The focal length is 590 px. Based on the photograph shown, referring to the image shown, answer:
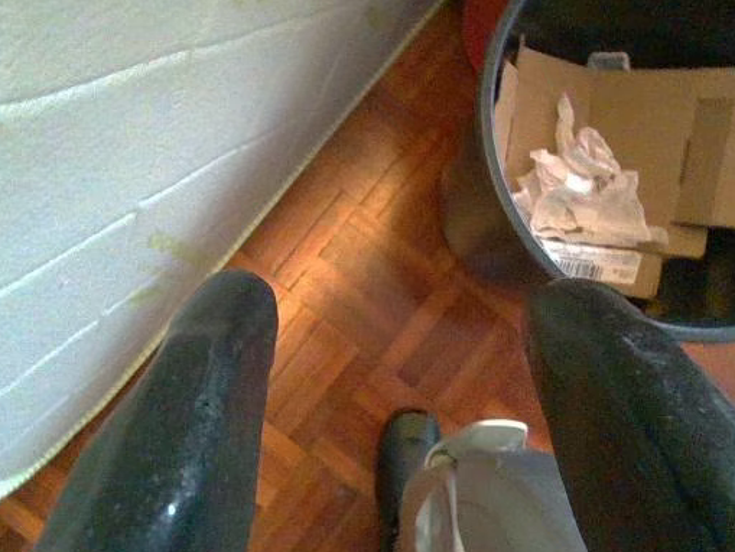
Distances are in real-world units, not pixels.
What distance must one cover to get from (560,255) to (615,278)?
2.06 inches

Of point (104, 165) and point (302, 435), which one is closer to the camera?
point (104, 165)

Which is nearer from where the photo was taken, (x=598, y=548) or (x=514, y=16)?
(x=598, y=548)

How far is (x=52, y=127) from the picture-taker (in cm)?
21.5

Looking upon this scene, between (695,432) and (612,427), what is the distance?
1.1 cm

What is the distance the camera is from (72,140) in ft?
0.76

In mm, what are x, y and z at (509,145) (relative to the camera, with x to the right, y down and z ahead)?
(116, -106, 471)

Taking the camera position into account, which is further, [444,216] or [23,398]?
[444,216]

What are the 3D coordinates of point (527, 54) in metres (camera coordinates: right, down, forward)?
(0.131, -0.180, 0.469)

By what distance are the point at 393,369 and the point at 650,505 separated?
22.51 inches

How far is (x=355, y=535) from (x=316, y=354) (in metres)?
0.19

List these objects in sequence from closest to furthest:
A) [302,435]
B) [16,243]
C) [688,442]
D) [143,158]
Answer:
[688,442] → [16,243] → [143,158] → [302,435]

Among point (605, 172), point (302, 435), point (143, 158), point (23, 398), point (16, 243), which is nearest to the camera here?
point (16, 243)

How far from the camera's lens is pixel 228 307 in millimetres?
85

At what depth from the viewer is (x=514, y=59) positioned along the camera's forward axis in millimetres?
462

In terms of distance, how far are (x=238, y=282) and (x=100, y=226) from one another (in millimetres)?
242

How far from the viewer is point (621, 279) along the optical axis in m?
0.49

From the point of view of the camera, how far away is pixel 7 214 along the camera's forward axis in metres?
0.23

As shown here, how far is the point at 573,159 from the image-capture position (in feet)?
1.66

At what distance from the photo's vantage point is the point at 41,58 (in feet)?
0.61

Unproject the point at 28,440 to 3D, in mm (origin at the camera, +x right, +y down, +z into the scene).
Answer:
(-266, 129, 449)

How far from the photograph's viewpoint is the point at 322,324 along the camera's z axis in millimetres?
629

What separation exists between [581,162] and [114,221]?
38.5cm
